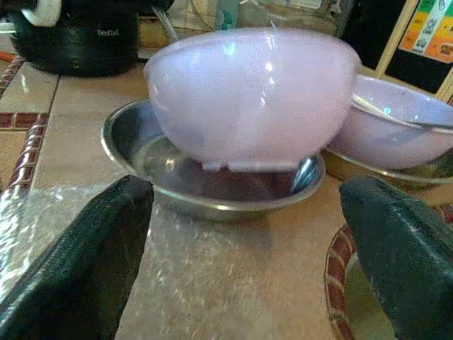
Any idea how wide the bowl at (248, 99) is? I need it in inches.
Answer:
3.1in
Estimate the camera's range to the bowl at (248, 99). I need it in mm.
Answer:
146mm
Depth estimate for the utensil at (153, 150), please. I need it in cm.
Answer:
23.0cm
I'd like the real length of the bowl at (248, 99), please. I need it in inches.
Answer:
4.7in
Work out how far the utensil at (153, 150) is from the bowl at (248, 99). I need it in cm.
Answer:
11.3cm
